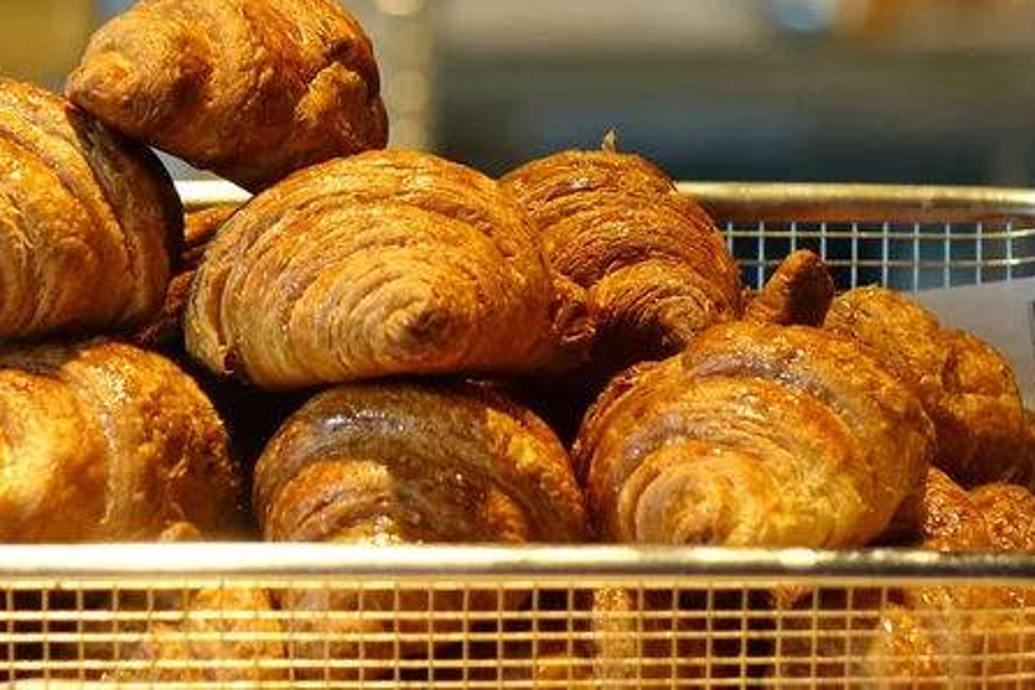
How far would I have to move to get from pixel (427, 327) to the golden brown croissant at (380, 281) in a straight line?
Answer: Roughly 2.2 cm.
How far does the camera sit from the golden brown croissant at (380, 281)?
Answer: Approximately 89.4 cm.
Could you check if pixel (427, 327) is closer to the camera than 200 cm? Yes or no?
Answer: Yes.
